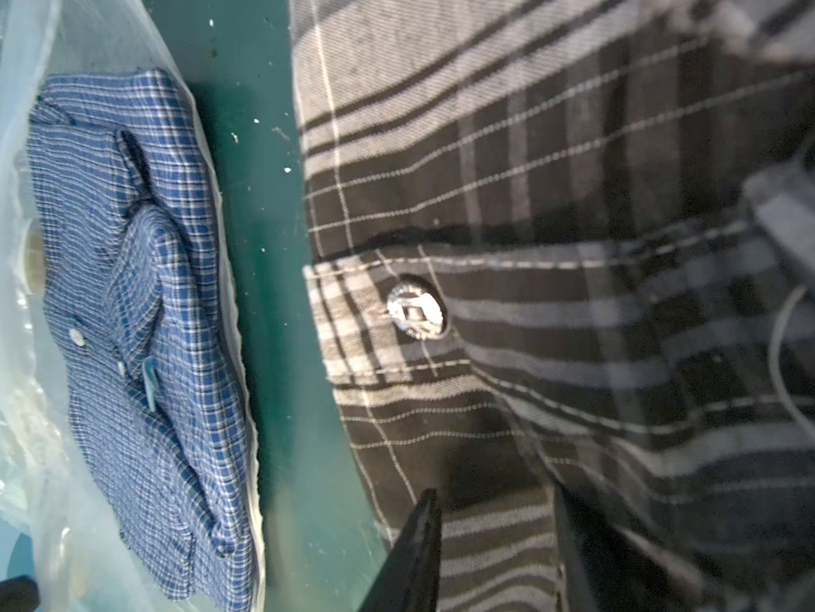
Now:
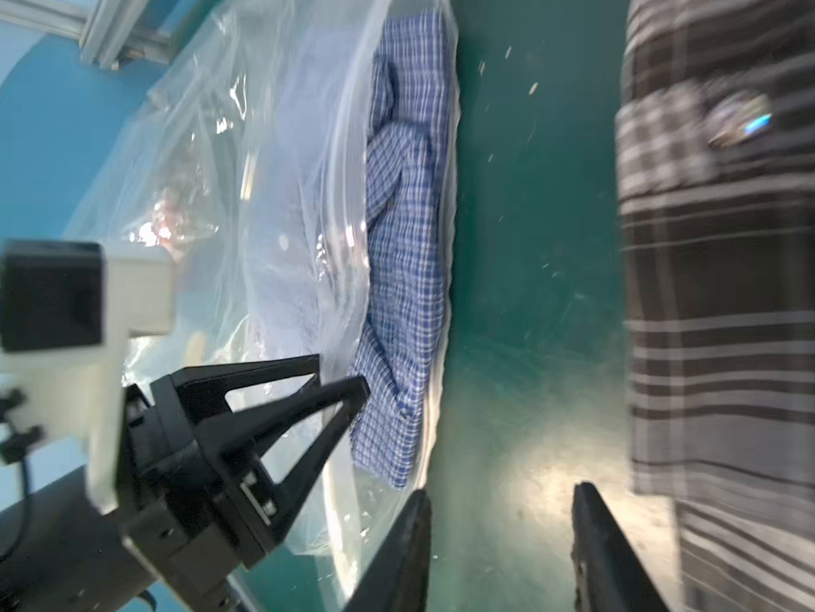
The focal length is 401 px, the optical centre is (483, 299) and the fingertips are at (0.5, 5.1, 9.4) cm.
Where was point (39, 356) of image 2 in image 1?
out of view
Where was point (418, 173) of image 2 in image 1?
[177, 280]
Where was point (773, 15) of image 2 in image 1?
[429, 172]
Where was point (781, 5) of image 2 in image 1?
[433, 160]
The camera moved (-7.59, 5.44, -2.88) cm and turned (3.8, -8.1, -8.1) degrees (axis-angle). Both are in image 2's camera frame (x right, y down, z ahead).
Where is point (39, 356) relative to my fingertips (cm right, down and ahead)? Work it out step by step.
Match in image 1: out of view, so can't triangulate
Depth by eye ≈ 13.2 cm
Right of the camera = (x - centre x) * depth / focal length = (39 - 483) * 13.2 / 401 = -14.6 cm
Down from the camera = (y - centre y) * depth / focal length = (356 - 299) * 13.2 / 401 = 1.9 cm
Offset = (right, down, depth) - fingertips = (-14.6, 1.9, 13.2) - (0.5, 5.1, 9.4) = (-15.1, -3.2, 3.8) cm
Between the fingers? no
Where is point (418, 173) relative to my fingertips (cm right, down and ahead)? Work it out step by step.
Match in image 1: (177, 280)
Lens distortion: small
Without the rotation = (177, 280) rotated by (-3.8, 8.1, 8.1) degrees = (263, 272)
Parallax in x = 263 - 418 = -155 px
Pixels from centre = 263 - 483 = -220 px
Depth = (focal length * move right - pixels from centre * move ahead) / parallax = (401 * (-7.59) - (-220) * (-2.88)) / (-155) = (-3043.59 - 633.6) / (-155) = -3677.19 / (-155) = 23.7 cm
Right of the camera ≈ -3.8 cm
Down from the camera ≈ -6.9 cm
Offset = (right, down, depth) - fingertips = (-3.8, -6.9, 23.7) - (0.5, 5.1, 9.4) = (-4.3, -12.0, 14.3) cm
Between the fingers? no
